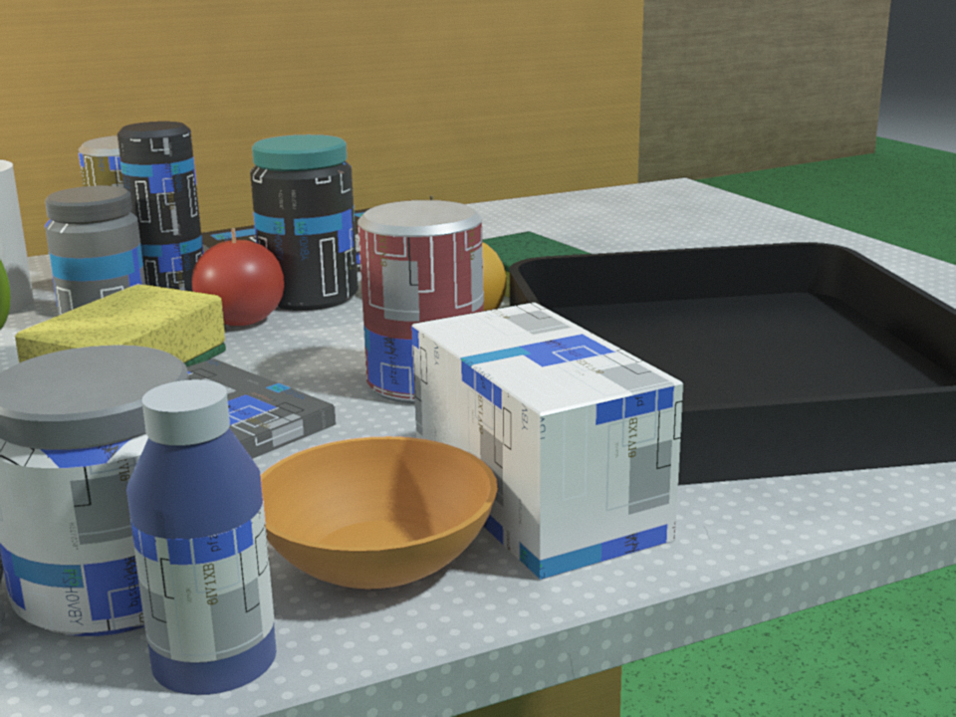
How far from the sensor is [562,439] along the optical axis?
0.492 m

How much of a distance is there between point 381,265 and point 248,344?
6.88 inches

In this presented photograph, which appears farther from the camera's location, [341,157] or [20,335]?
[341,157]

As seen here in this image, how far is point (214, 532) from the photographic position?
418mm

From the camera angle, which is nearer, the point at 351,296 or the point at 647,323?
the point at 647,323

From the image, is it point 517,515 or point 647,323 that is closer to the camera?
point 517,515

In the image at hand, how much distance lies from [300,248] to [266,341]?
0.080 metres

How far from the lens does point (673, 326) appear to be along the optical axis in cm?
81.7

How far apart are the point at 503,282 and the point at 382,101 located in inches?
19.61

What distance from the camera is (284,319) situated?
85.5 cm

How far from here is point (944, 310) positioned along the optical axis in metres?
0.725

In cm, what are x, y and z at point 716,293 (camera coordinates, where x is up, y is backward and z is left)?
(4.9, -87.5, -18.0)

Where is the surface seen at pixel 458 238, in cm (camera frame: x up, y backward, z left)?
(6.9, -66.8, 1.1)

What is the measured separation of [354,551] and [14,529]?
0.442 ft

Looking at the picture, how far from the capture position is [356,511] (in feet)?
1.832

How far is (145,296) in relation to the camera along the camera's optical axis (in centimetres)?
78.1

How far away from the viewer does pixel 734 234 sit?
1.061m
